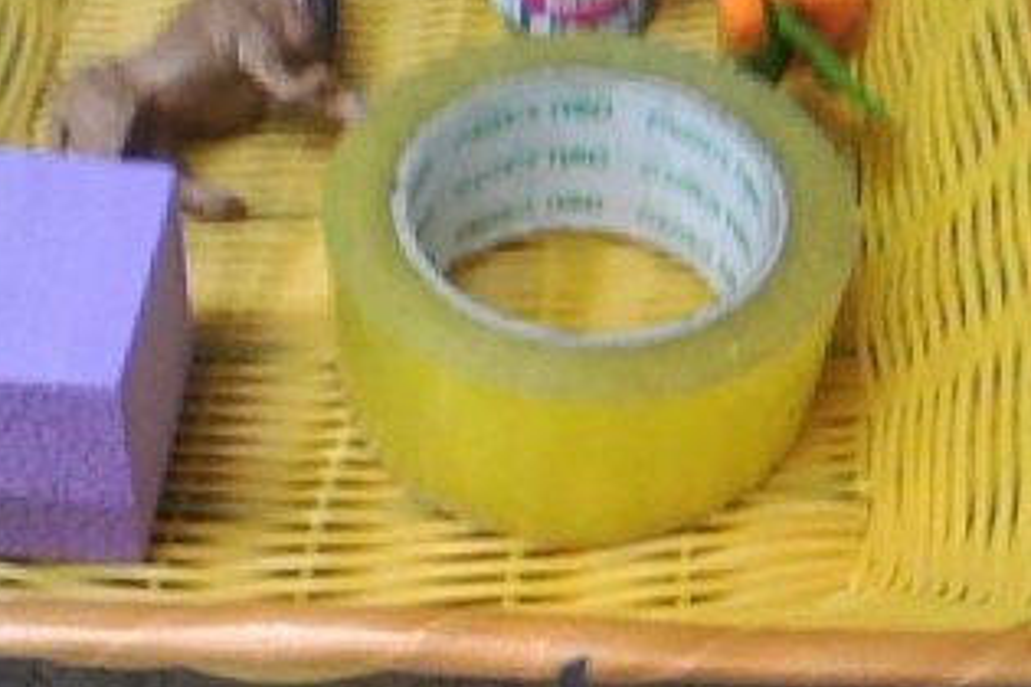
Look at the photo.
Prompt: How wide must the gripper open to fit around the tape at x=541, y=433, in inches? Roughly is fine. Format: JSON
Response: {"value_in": 4}

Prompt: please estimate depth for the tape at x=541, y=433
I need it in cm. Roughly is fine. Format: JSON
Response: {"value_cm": 31}

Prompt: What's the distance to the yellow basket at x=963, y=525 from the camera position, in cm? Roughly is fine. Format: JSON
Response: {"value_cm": 32}

